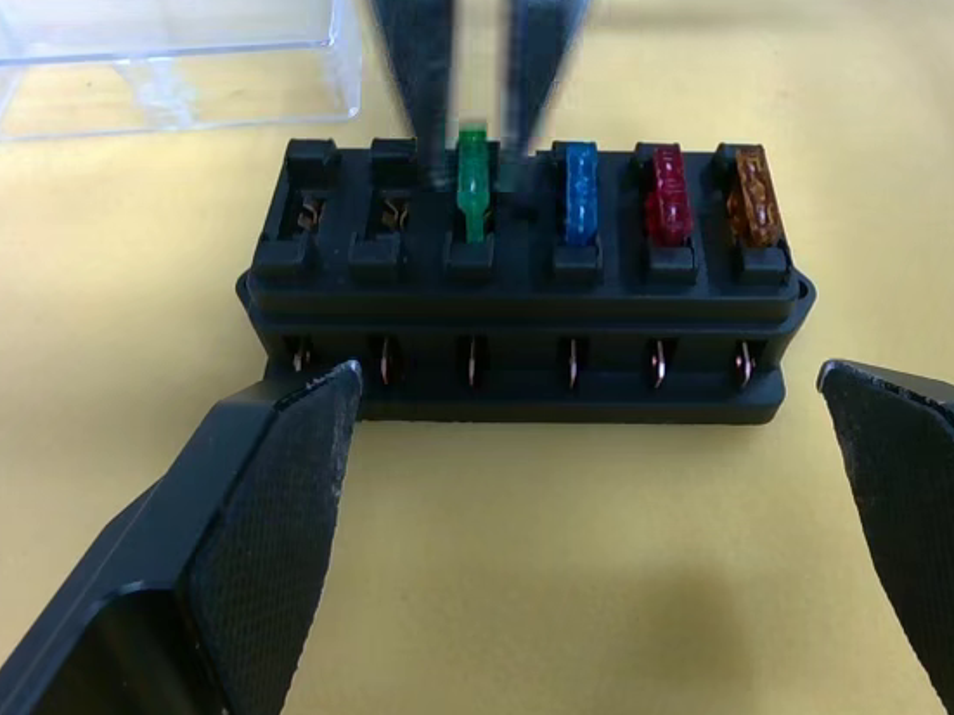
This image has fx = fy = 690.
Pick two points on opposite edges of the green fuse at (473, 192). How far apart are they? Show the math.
Actual size ≈ 2.0 cm
Edges: (473, 127), (473, 241)
Size in the image = 241 − 127 = 114 px
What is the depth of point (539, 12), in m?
0.100
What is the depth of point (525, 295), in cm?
10.9
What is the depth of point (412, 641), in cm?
10.4
